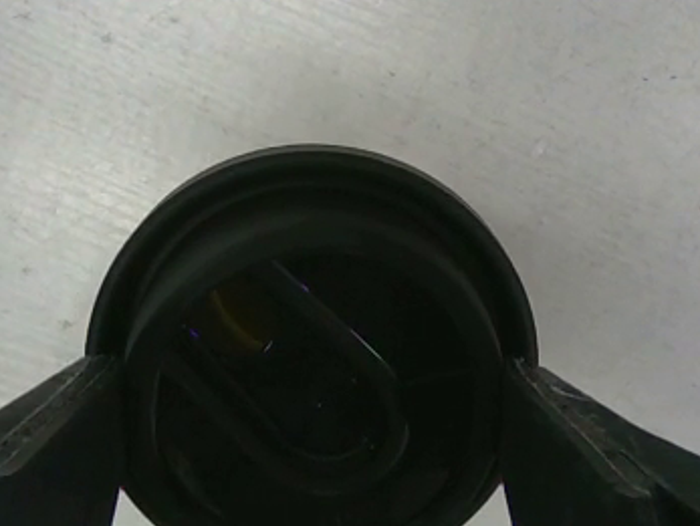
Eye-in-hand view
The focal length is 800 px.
depth at point 426,301: 0.145 m
real distance point 305,361 to point 428,351: 0.023 m
depth reading for point 43,214: 0.236 m
point 305,361 depth: 0.148 m
depth order point 428,119 vs point 428,351 - farther: point 428,119
point 293,448 camera range: 0.151 m
